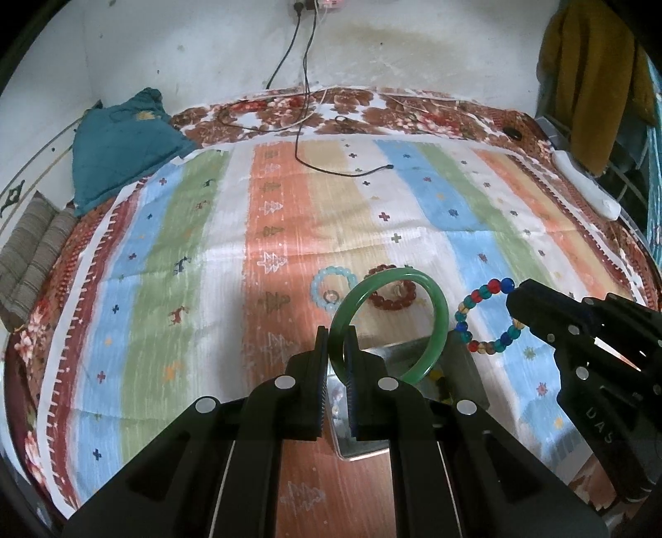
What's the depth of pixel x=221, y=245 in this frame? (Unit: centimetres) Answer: 36 centimetres
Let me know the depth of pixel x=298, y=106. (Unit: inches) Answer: 29 inches
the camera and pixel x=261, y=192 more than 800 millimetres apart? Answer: no
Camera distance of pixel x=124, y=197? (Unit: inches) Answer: 18 inches
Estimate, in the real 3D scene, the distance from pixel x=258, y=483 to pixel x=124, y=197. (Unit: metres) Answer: 0.69 metres
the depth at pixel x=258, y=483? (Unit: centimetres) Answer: 4 centimetres
